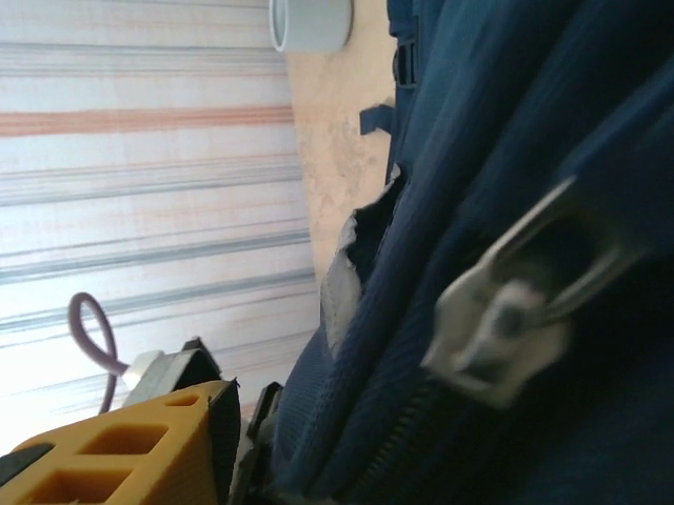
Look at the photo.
Quick one: the spot at [134, 269] or the spot at [370, 76], which is farther out from the camera? the spot at [134, 269]
Checking: how far is the spot at [179, 236] from the spot at [58, 260]? approx. 18.0 cm
Report the point-to-point distance between the spot at [370, 76] and the spot at [294, 308]. approx. 45.4 cm
